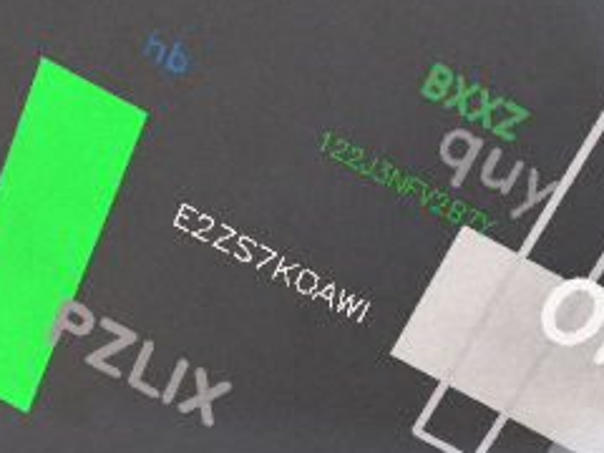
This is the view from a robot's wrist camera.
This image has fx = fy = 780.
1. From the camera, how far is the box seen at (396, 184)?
It's 113 mm away.
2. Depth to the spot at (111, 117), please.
Maybe 122 mm.
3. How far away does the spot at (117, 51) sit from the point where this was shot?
I'd estimate 119 mm.
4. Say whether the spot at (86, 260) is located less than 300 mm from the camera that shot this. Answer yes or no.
Yes
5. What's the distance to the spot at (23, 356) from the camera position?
I'd say 138 mm.
